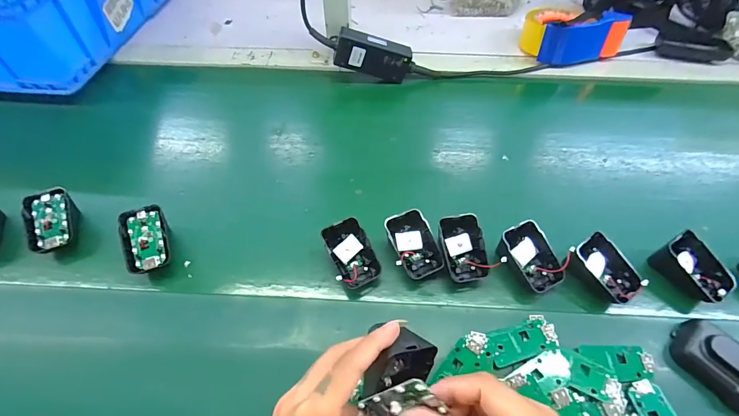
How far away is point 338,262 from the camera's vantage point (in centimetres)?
38.3

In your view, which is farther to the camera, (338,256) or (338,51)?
(338,51)

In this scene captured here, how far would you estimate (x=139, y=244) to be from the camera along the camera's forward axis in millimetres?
388

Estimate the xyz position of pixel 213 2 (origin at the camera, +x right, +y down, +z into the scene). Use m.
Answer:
(-0.329, -0.433, 0.770)

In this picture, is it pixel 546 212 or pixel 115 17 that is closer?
pixel 546 212

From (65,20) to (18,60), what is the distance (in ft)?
0.28

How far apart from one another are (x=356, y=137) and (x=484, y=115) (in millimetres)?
212

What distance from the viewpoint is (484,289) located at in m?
0.39

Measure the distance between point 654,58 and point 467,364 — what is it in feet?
2.14

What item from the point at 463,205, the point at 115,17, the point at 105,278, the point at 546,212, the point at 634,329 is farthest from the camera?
the point at 115,17

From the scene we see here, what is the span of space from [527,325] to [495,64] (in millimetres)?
459

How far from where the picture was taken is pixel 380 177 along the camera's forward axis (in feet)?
1.89

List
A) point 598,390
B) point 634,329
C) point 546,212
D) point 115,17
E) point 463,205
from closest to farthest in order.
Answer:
point 598,390, point 634,329, point 546,212, point 463,205, point 115,17

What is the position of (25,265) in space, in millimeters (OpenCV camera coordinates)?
(-385, 64, 408)

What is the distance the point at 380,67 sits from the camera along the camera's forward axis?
1.858ft

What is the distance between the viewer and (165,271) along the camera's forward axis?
40.3cm

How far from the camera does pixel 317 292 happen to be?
38.3 cm

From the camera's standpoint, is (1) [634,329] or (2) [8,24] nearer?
(1) [634,329]

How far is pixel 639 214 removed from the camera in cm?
44.0

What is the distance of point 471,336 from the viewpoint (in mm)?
336

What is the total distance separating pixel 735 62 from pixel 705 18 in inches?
5.04

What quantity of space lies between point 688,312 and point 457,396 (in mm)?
331

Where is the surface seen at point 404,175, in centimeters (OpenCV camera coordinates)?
(5.5, -5.1, 57.6)
